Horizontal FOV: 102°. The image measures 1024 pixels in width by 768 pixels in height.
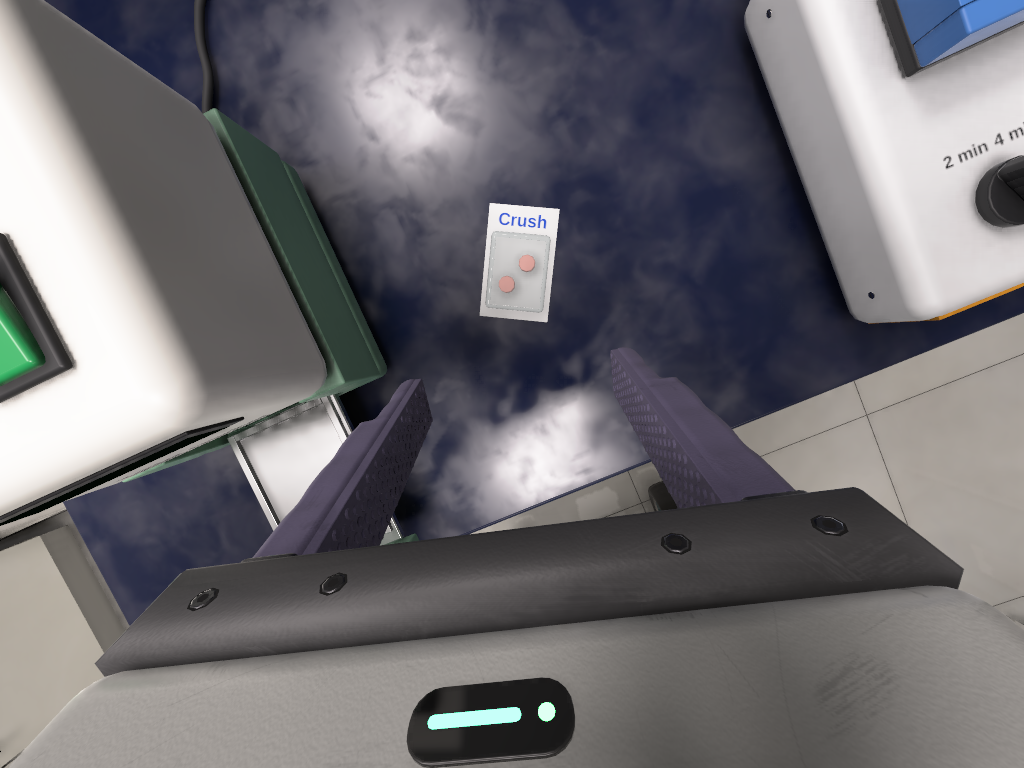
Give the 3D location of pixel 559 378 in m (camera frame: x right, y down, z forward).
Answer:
(0.035, -0.004, 0.309)

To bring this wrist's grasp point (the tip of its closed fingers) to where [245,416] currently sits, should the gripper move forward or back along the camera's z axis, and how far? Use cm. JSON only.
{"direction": "back", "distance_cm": 2.6}

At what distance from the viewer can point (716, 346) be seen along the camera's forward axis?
0.300m

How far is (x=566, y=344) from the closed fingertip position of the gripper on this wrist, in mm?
109

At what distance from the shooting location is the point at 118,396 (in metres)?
0.127

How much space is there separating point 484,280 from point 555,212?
69 millimetres

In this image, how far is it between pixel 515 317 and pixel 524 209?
76mm

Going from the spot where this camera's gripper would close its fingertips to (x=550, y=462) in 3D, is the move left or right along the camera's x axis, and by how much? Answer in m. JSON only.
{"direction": "right", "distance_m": 0.026}

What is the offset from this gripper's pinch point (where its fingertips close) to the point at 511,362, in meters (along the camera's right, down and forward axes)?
(-0.004, -0.017, 0.101)

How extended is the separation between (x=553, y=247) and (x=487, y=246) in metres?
0.048

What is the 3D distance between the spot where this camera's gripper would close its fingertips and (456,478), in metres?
0.142

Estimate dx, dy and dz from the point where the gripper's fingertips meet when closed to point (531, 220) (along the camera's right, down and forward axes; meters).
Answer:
(0.011, -0.118, 0.089)

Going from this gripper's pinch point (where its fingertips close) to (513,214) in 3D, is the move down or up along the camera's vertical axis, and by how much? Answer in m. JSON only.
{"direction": "up", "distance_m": 0.122}

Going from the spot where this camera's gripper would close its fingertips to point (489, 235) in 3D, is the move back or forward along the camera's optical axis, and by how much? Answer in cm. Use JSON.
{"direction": "forward", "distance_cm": 9.2}

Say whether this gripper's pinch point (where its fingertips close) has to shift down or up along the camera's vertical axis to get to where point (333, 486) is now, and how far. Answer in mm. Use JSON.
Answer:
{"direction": "down", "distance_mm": 29}

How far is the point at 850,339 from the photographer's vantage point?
29.5cm

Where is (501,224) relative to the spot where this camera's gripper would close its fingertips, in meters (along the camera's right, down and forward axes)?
(-0.011, -0.116, 0.090)

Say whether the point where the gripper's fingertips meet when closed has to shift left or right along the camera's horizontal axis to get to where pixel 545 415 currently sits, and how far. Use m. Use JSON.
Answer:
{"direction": "right", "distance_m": 0.022}

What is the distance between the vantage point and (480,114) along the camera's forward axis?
29.3 cm

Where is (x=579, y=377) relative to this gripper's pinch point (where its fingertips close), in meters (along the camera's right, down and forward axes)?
(0.047, -0.006, 0.100)
